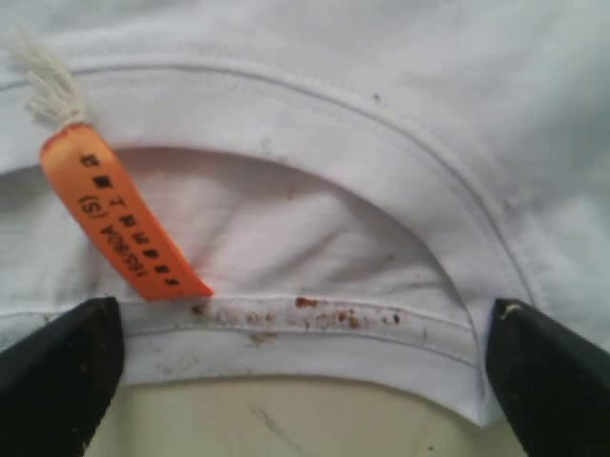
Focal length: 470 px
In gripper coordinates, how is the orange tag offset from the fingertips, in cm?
About 4.2 centimeters left, 3.5 centimeters up and 0.6 centimeters back.
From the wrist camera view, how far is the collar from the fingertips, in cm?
0.4 centimeters, roughly.
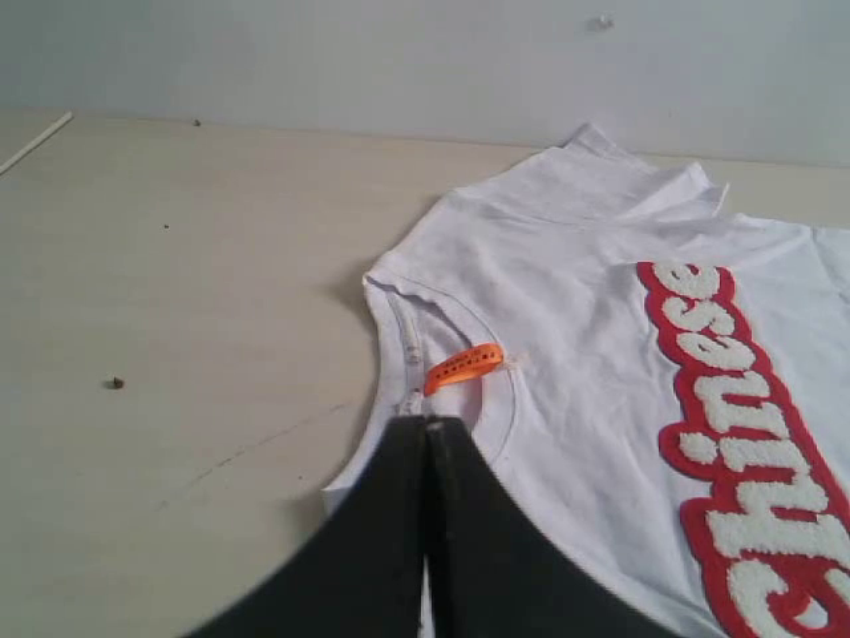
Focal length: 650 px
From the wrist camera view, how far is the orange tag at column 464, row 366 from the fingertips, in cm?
25.0 centimeters, roughly.
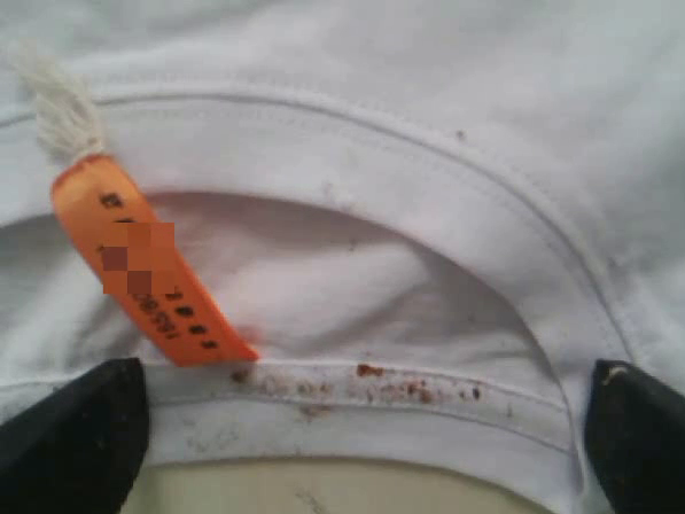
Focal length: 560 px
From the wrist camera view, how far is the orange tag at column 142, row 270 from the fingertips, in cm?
5.3 centimeters, roughly.
